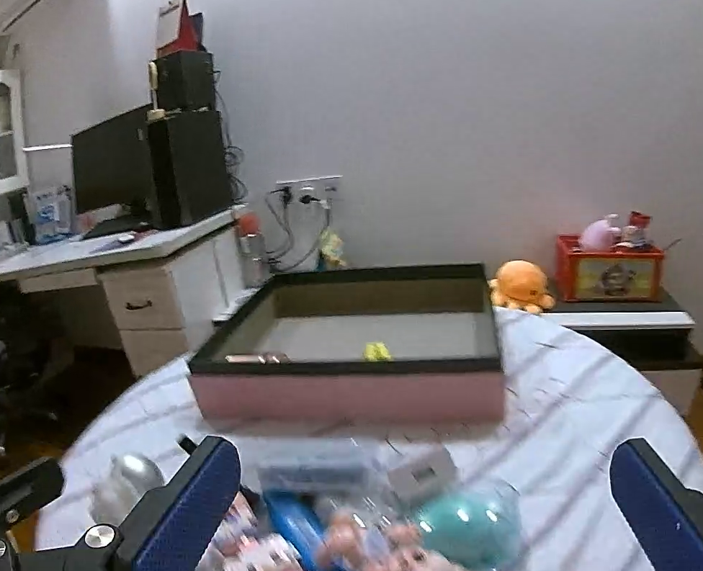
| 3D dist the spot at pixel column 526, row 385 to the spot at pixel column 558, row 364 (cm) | 5 |
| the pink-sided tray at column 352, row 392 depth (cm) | 34 |
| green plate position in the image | no green plate visible |
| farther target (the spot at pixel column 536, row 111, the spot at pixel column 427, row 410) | spot at pixel column 536, row 111 |
